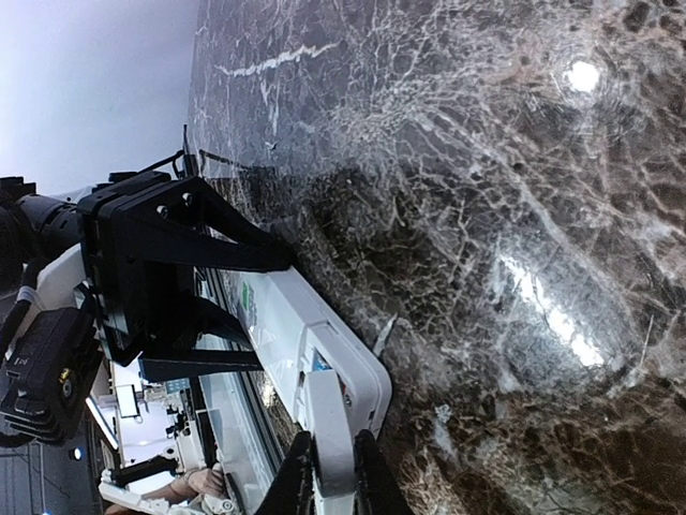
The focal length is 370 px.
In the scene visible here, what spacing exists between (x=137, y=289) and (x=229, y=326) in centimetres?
6.0

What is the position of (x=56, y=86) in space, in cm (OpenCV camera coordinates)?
(-49.5, -30.7, 47.7)

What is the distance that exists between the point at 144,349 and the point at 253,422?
0.158 m

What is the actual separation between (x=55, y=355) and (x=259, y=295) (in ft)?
0.307

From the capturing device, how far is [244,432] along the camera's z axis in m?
0.333

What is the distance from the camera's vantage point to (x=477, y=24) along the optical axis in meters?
0.064

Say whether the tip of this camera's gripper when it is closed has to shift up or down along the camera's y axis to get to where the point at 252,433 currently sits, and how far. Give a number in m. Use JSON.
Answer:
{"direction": "down", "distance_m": 0.105}

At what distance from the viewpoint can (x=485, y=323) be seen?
74 mm

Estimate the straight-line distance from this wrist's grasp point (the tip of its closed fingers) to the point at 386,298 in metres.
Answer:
0.045

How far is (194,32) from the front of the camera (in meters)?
0.517

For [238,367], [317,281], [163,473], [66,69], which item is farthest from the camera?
[163,473]

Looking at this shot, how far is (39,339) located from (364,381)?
120 mm

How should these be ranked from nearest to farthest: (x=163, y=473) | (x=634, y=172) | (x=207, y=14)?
(x=634, y=172)
(x=207, y=14)
(x=163, y=473)

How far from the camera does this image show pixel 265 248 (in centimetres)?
16.2

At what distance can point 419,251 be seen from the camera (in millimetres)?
92

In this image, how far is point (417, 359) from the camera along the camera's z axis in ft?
0.317

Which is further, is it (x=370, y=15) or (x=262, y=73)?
(x=262, y=73)

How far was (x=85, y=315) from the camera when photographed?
0.129 metres

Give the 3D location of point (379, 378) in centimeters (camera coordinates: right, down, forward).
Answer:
(1.4, 3.7, 10.8)

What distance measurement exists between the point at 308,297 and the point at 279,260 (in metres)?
0.026

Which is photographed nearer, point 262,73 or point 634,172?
point 634,172

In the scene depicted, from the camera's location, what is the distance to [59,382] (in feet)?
0.336

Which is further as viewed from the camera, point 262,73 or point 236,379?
point 236,379

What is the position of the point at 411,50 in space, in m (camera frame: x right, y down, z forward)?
(0.021, -0.055, 0.085)

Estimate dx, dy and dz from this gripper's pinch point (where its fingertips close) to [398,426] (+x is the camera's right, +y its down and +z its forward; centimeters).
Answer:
(2.0, 0.1, 1.3)

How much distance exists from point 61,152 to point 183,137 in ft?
0.822

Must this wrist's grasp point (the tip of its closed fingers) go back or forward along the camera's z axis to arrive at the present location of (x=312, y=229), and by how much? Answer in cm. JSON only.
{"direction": "forward", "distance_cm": 5.7}
